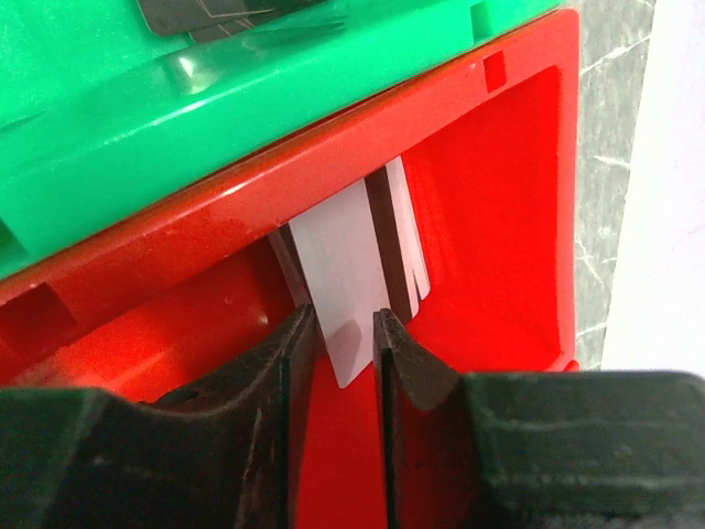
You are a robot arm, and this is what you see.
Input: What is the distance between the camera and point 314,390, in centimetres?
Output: 17.1 centimetres
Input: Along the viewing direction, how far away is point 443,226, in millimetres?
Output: 168 millimetres
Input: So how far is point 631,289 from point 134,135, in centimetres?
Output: 45.1 centimetres
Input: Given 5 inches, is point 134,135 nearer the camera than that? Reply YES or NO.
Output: YES
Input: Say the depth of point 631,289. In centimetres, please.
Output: 40.2 centimetres
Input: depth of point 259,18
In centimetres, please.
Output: 12.8 centimetres
